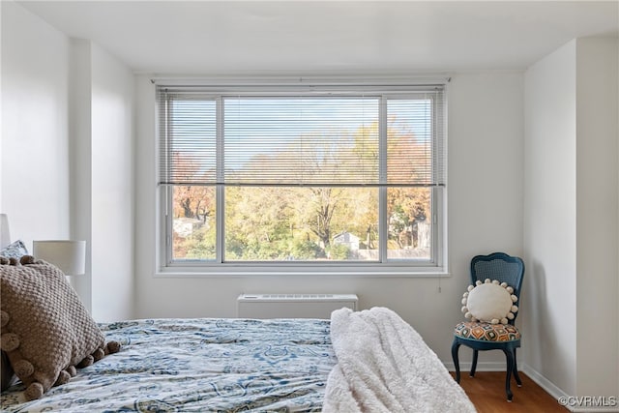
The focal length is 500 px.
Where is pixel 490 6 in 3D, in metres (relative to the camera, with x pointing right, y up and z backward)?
(1.01, 1.11, -2.80)

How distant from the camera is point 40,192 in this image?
2965mm

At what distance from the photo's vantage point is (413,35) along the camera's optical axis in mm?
3305

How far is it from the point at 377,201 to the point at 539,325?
1618mm

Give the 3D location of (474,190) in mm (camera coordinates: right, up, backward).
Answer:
(1389, 139, -4246)

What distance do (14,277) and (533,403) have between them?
133 inches

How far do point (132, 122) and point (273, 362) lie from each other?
285 centimetres

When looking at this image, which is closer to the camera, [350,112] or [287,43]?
[287,43]

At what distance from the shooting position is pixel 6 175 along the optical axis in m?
2.64

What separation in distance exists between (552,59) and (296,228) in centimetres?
241

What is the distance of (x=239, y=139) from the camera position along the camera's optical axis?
4.41 m

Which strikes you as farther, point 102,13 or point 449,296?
point 449,296

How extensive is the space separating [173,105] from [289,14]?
182 centimetres

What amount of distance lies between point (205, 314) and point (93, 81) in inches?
80.4

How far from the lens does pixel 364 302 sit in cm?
425

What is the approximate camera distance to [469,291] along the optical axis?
3.98 metres

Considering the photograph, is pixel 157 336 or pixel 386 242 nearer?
pixel 157 336

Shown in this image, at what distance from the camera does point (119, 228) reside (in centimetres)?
393

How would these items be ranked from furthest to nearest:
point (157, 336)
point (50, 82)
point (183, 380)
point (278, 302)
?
point (278, 302) > point (50, 82) > point (157, 336) > point (183, 380)

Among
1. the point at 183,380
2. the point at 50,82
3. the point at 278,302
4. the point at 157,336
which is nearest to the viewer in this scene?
the point at 183,380

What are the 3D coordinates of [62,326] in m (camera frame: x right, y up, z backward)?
(-0.93, -0.45, -1.89)

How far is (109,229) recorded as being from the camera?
147 inches

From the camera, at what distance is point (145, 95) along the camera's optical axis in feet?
14.0
